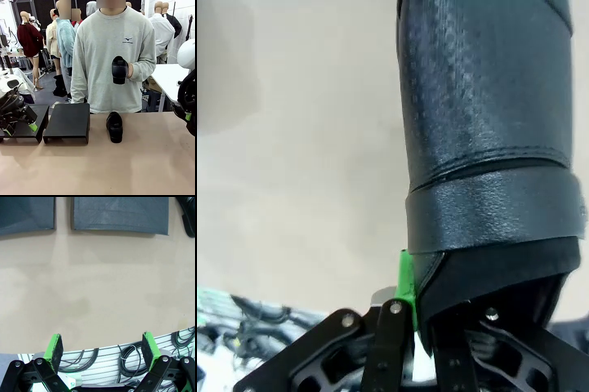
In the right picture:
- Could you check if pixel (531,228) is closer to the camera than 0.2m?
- Yes
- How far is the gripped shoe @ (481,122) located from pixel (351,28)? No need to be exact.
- 0.21m
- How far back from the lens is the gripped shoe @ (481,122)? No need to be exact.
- 0.08m
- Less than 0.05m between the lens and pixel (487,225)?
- No
